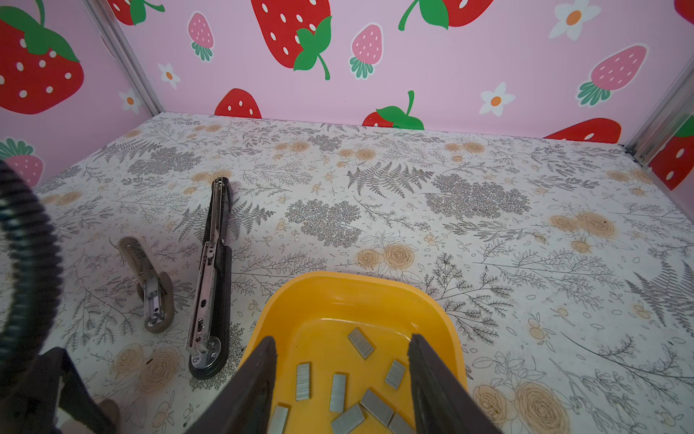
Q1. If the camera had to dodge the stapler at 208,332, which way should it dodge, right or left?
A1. right

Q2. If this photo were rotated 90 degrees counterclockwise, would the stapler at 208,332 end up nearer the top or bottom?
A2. bottom

